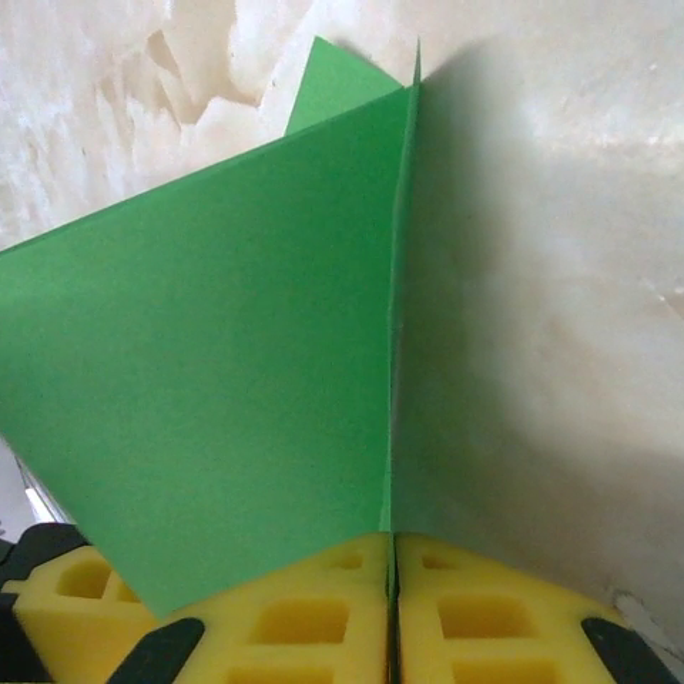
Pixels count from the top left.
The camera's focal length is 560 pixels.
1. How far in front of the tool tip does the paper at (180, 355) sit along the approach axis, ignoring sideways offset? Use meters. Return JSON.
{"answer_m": 0.006}
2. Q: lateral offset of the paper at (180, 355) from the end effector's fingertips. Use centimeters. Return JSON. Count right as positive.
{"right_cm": -3.2}
